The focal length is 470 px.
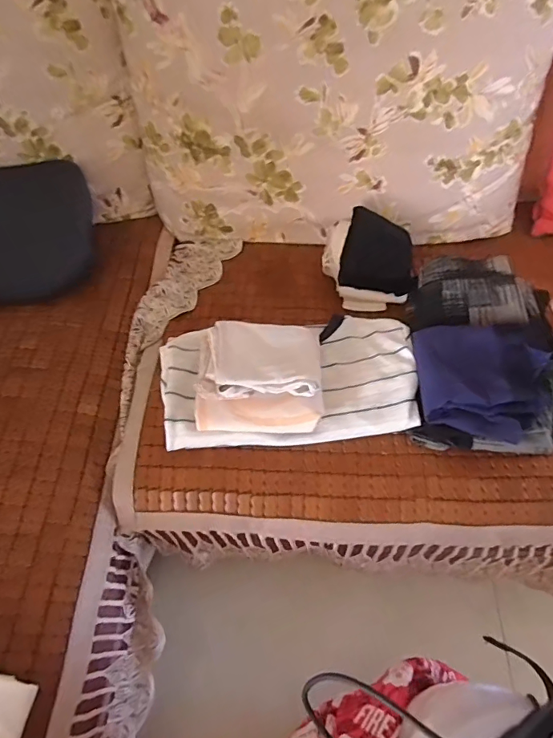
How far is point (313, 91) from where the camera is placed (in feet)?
2.362

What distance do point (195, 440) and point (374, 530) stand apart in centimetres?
26.2

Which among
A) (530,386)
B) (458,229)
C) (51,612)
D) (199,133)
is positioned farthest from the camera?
(458,229)

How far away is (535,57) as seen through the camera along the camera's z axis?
725 mm

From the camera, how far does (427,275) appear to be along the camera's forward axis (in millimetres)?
718

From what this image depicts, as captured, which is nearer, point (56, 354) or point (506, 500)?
point (506, 500)

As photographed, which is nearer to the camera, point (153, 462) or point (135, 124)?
point (153, 462)

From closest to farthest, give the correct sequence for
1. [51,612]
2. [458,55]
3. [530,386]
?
[51,612]
[530,386]
[458,55]

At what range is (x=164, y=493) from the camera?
2.026 ft

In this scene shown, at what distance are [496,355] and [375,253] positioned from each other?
0.923 ft

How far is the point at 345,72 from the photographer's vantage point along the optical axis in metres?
0.707

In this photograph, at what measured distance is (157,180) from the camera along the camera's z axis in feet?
2.850

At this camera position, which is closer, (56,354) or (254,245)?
(56,354)

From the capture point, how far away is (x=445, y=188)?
80.7 cm

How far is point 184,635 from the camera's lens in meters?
1.048

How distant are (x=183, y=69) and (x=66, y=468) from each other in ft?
2.028

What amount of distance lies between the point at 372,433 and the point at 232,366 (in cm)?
20.5

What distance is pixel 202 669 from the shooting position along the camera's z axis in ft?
3.398

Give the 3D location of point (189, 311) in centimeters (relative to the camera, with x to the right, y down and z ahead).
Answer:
(-14.7, -9.7, 78.5)

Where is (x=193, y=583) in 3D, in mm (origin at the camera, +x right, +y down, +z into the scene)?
(-196, 506, 1099)

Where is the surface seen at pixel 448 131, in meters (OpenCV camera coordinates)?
(0.277, -0.384, 0.751)

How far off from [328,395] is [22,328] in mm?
502

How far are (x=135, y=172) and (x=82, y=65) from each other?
0.613ft
